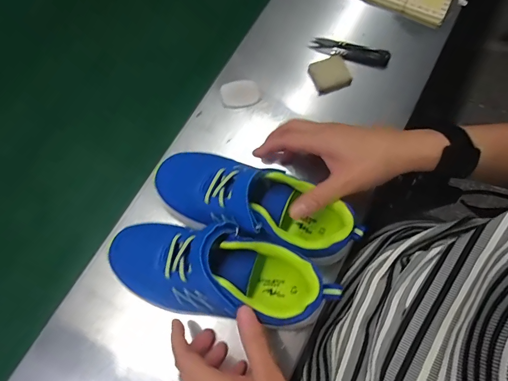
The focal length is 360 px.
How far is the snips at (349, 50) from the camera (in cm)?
46.7
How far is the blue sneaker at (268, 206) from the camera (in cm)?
34.8
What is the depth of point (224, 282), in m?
0.287
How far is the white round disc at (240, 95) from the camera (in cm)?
44.5
